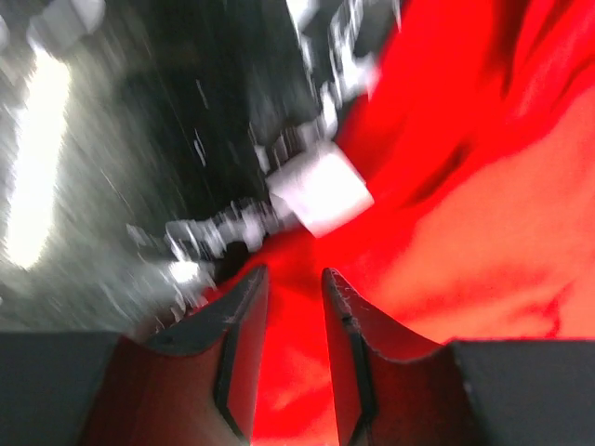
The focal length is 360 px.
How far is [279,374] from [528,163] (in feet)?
0.491

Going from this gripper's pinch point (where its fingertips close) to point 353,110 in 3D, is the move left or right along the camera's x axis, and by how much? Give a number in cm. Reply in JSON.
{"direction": "right", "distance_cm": 2.2}

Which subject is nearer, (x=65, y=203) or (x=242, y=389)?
(x=242, y=389)

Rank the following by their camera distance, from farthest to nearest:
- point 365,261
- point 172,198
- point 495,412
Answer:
point 365,261 → point 172,198 → point 495,412

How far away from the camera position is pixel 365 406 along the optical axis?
2.34 inches

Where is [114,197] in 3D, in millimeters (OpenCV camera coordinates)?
(-61, -10, 120)

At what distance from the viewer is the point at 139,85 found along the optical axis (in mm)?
106

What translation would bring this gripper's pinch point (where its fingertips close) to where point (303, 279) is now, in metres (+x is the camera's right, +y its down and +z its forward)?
(0.004, 0.004, 0.009)

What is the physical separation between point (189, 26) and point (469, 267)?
156mm

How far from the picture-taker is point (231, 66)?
112 mm

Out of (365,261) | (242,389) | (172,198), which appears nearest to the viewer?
(242,389)

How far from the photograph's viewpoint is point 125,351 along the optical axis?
33mm

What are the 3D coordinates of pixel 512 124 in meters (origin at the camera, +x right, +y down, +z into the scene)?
(0.086, -0.041, 0.145)

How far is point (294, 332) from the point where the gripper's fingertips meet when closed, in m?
0.035

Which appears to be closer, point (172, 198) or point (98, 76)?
point (98, 76)

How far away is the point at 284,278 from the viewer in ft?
0.513

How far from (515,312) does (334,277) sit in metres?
0.129

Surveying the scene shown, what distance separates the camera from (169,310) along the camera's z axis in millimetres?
150

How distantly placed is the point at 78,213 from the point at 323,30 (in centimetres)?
10.0

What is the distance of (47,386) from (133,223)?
10.4 cm

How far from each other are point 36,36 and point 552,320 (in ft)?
0.851

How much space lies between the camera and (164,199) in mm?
126

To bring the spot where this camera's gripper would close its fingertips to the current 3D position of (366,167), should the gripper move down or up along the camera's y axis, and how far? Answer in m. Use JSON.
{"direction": "up", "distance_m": 0.042}

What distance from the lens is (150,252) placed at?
134mm

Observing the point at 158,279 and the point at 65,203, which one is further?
the point at 158,279

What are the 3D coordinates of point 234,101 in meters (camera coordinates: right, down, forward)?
(-0.021, -0.041, 0.118)

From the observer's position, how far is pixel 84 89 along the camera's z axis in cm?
10.2
